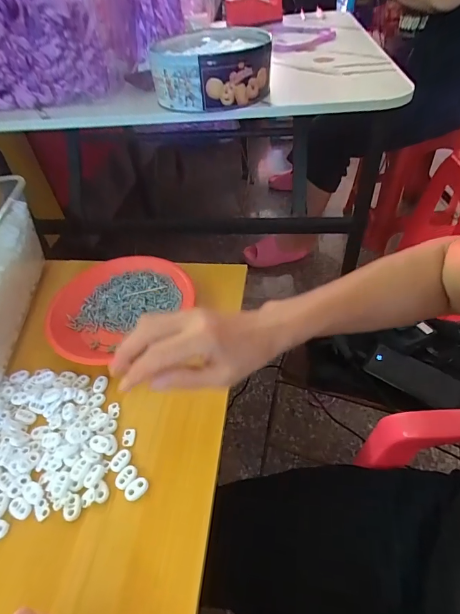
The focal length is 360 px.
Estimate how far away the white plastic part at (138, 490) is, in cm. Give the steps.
Opposite edges: (125, 498), (147, 480)
True size ≈ 2.7 cm
Size in pixels = √((147 - 125)² + (498 - 480)²) = 28 px
Distance = focal length × true size / size in pixels = 360 × 2.7 / 28 = 34.7 cm
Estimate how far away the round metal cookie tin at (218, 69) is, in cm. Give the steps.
Opposite edges: (150, 69), (270, 69)
True size ≈ 20.1 cm
Size in pixels = 270 - 150 = 120 px
Distance = focal length × true size / size in pixels = 360 × 20.1 / 120 = 60.3 cm
